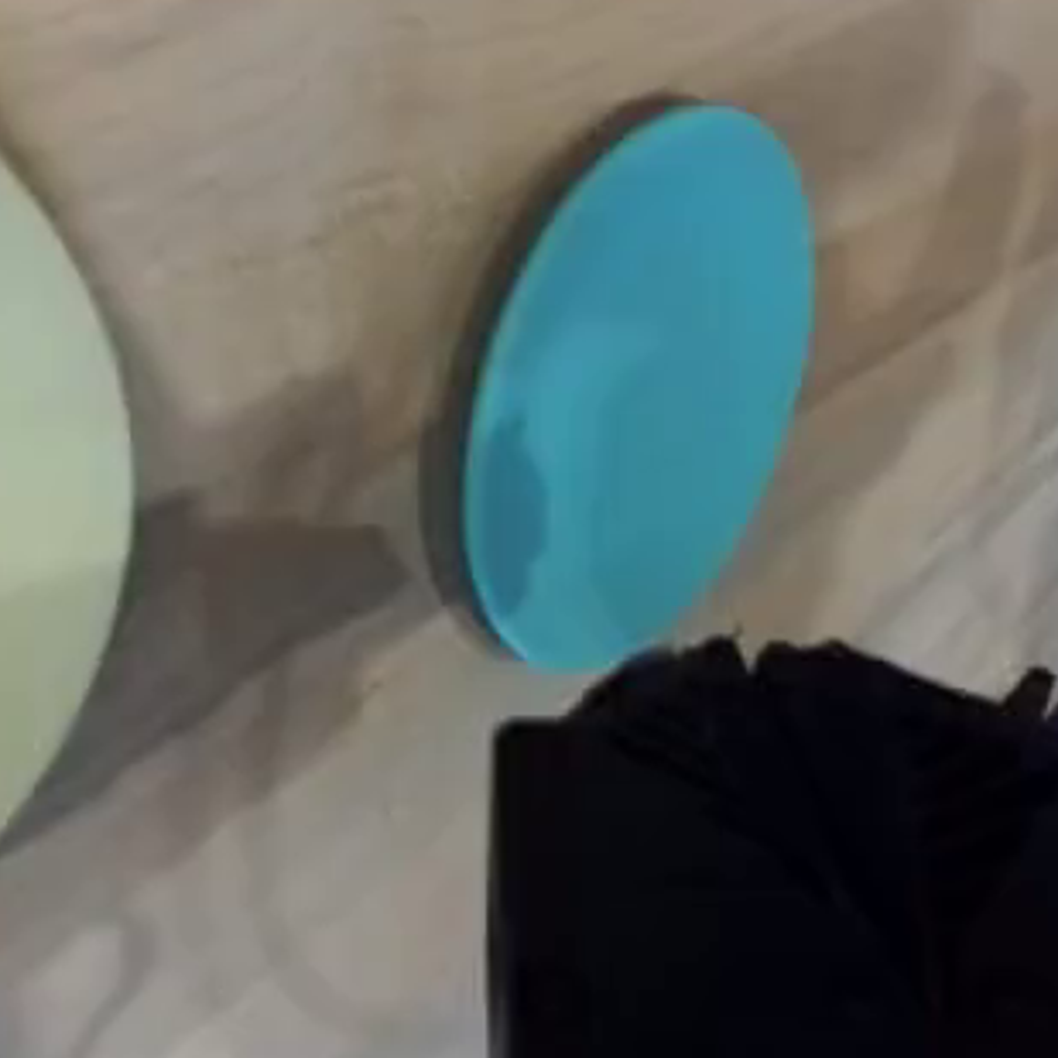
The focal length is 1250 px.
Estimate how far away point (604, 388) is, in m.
0.24
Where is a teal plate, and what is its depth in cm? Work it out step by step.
Pixel: (645, 364)
Edges: (550, 670), (723, 107)
Size in pixels = √((723 - 550)² + (670 - 107)²) = 589 px
Physical size ≈ 11.4 cm
Distance from the camera = focal length · physical size / size in pixels = 1250 · 11.4 / 589 = 24.2 cm
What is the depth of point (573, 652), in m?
0.26
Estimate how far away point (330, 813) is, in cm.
23.1
